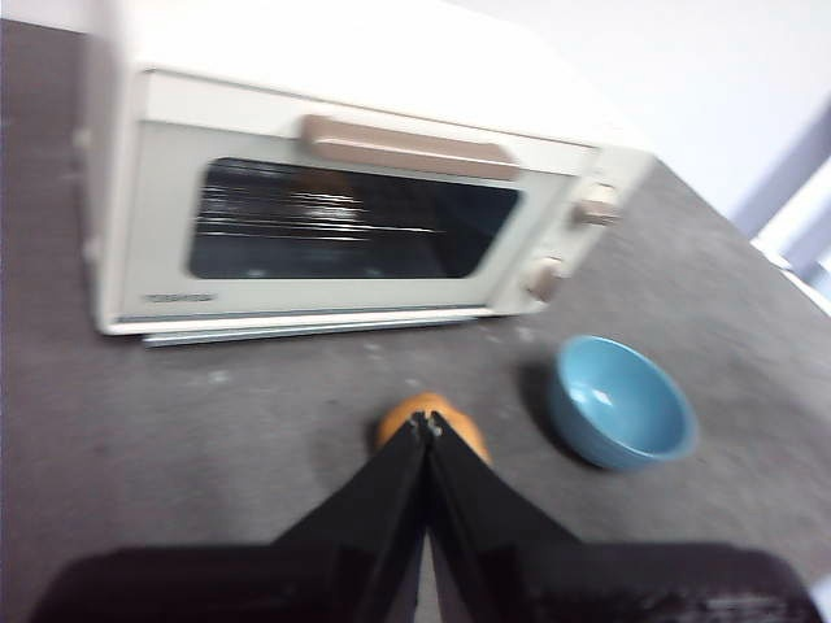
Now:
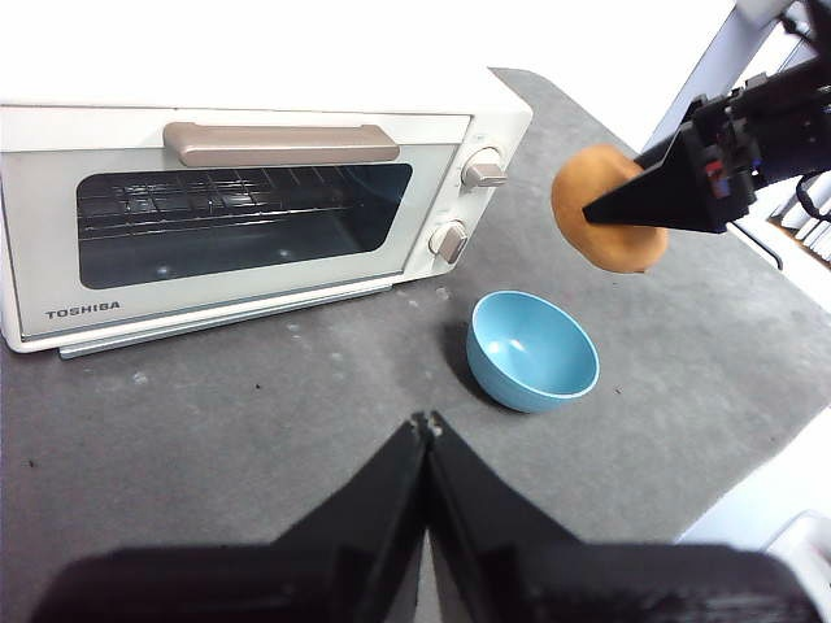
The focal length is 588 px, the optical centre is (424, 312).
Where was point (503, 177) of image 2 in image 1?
[616, 216]
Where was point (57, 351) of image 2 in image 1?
[145, 337]
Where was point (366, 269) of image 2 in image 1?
[453, 297]
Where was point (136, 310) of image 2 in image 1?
[229, 307]
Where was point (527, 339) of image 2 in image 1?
[614, 391]
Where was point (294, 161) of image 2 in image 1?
[417, 169]
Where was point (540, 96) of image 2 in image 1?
hidden
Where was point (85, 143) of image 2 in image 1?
[218, 124]
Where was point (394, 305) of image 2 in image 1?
[474, 339]
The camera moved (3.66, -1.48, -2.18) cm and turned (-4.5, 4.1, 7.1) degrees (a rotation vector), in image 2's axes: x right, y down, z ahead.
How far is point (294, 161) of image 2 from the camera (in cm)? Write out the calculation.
In image 1: (417, 169)
Lens distortion: small
Corrected for the turn = (417, 169) rotated by (4.5, -4.1, -7.1) degrees = (353, 123)
Shift in x = 353 − 294 = 59 px
Pixels from centre = 353 − 424 = -71 px
Depth = (focal length × move right − pixels from centre × move ahead) / shift = (588 × 3.66 − (-71) × (-2.18)) / 59 = (2152.08 − 154.78) / 59 = 1997.3 / 59 = 33.9 cm
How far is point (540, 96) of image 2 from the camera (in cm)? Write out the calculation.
In image 1: hidden, so can't triangulate
Estimated depth ≈ 111.8 cm
